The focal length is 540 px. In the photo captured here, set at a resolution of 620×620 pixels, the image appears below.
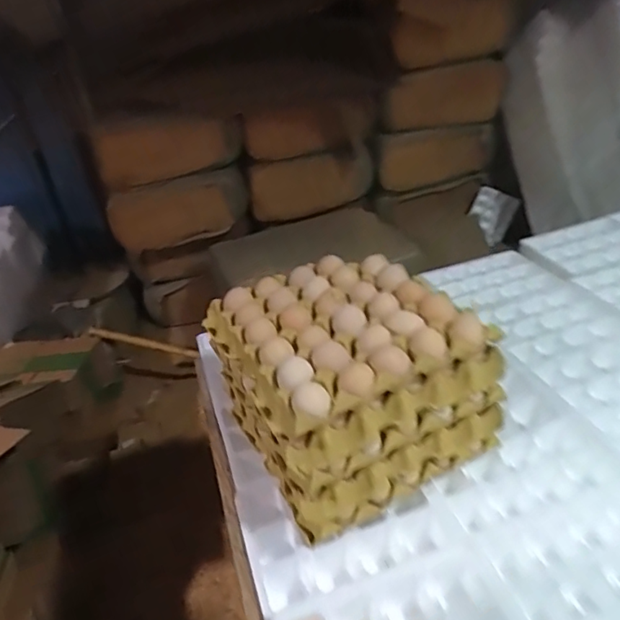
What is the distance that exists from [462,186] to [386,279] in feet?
6.530

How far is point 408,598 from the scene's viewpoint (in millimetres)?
611

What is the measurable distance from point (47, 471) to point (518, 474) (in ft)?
4.148

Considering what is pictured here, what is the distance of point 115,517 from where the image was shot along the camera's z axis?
1681 millimetres

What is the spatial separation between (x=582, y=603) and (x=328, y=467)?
30.2 cm

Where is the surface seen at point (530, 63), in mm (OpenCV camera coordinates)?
(962, -1075, 2365)

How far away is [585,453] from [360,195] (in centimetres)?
175.2

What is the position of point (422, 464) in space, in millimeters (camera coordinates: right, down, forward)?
(139, 190, 669)

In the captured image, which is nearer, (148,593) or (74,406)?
(74,406)

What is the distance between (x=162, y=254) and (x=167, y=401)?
570 millimetres

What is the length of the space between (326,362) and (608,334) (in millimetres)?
614

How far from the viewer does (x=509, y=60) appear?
2443mm

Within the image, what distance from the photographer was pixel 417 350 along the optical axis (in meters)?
0.592

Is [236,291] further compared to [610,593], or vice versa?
[236,291]

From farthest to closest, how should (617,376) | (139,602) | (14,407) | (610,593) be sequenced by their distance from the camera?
1. (139,602)
2. (14,407)
3. (617,376)
4. (610,593)

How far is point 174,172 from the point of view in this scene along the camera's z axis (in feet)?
6.192

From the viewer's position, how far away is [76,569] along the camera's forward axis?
1.662m

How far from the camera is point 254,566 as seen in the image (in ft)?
2.035

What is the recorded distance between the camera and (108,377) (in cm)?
163.2

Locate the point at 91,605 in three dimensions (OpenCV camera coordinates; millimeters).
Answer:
(-669, 905, 1661)

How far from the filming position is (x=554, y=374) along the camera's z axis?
2.882 ft

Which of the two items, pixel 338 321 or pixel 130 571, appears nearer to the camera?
pixel 338 321

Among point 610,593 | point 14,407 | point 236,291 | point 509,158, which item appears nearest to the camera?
point 610,593
